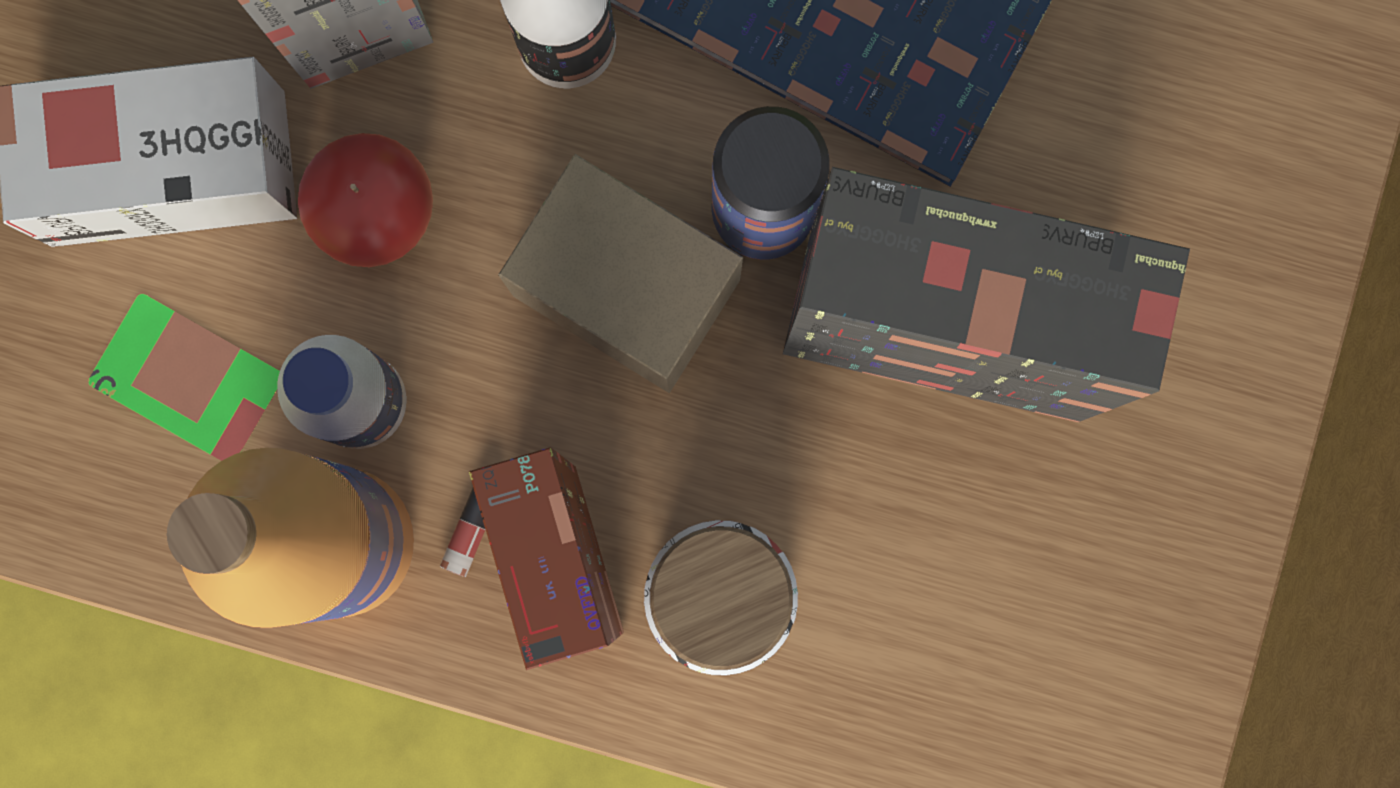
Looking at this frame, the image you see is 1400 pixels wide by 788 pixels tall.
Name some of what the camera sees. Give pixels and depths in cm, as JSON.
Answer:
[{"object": "box", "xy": [622, 273], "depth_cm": 105.1}]

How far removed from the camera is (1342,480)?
1552 millimetres

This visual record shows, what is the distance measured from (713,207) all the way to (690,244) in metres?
0.050

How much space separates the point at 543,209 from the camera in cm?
105.4

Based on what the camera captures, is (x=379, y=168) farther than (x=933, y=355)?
Yes

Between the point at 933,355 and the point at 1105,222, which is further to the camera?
the point at 1105,222

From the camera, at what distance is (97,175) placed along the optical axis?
1.063 meters

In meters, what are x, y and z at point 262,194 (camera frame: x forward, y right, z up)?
(1.065, -0.209, 0.095)

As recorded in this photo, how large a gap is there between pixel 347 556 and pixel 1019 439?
1.210ft

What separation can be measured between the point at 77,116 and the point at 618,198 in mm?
262

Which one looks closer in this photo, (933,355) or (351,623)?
(933,355)

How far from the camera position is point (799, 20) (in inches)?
44.55

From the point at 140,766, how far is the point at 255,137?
939 millimetres

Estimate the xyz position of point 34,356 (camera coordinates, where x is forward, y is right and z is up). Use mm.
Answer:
(1137, -339, 19)

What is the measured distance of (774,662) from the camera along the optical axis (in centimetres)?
112.5

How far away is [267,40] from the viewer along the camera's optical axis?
1150 millimetres

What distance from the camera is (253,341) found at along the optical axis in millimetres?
1138

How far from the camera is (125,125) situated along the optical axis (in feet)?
3.494
